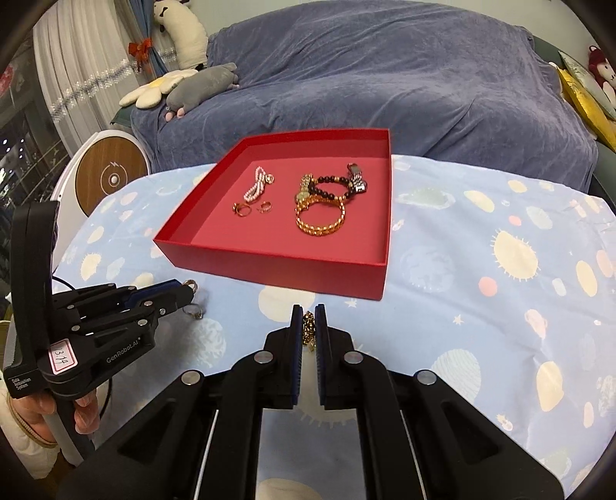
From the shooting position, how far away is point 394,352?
15.9 centimetres

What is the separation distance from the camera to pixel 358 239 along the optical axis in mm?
236

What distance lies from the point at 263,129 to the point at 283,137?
1.794 feet

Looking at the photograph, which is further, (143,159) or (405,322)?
(143,159)

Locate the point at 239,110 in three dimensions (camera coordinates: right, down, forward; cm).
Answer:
(-27.1, -55.3, 79.5)

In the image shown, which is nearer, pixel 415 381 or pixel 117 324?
pixel 415 381

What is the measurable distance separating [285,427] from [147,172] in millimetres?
1354

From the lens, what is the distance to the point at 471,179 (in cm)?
27.4

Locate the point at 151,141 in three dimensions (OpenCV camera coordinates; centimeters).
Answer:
(-83.8, -57.8, 96.8)

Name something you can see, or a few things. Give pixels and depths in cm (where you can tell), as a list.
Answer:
- gold chain (308, 329)
- red tray (277, 269): 19.2 cm
- tablecloth (481, 269): 18.3 cm
- silver ring (193, 310)

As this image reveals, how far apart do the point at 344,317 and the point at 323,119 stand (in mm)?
729

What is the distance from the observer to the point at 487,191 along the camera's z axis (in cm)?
25.3

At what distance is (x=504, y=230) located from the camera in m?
0.206

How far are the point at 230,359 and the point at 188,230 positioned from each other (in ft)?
0.582

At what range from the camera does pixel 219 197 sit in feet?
1.075

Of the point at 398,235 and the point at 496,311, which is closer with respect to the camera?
the point at 496,311

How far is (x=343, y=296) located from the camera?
19.9cm

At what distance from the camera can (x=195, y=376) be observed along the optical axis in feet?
0.217
